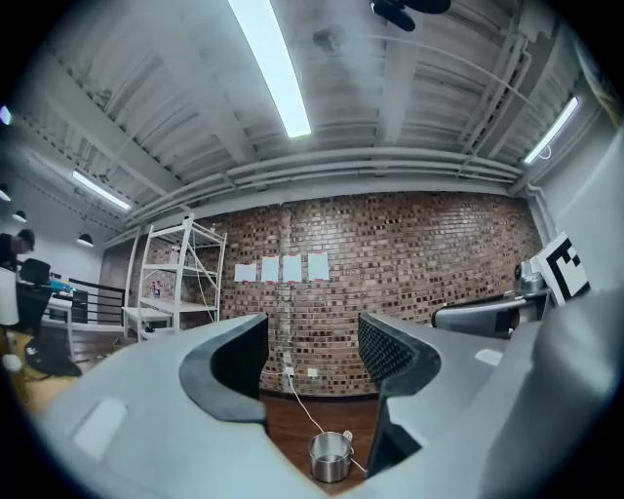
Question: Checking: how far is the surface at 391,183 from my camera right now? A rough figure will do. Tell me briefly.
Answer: It's 175 cm away.

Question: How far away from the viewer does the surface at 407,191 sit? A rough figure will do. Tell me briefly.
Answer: Close to 168 cm.

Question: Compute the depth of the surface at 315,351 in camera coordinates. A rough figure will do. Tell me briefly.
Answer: It's about 129 cm away.

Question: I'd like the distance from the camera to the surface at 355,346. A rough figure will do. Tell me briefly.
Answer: 125 cm or so.

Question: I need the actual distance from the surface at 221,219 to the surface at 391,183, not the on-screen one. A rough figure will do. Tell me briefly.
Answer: Around 244 cm, point to point.

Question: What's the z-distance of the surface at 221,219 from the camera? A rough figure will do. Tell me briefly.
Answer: I'd estimate 196 cm.

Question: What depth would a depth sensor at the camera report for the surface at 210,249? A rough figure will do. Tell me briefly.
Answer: Close to 182 cm.

